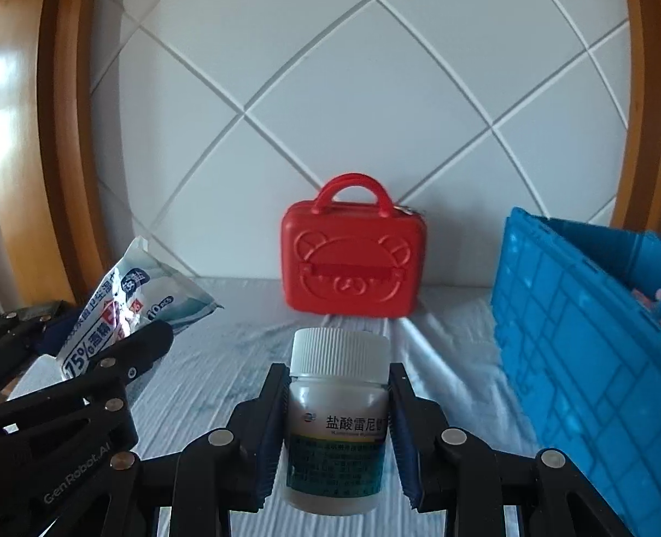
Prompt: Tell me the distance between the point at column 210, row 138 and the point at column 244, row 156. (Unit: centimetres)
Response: approximately 10.0 centimetres

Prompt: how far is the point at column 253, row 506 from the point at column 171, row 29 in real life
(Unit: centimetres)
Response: approximately 93.2 centimetres

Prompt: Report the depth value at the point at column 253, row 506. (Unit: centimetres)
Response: approximately 6.4 centimetres

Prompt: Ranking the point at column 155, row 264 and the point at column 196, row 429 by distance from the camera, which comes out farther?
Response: the point at column 196, row 429

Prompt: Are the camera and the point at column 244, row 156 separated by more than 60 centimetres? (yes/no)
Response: yes

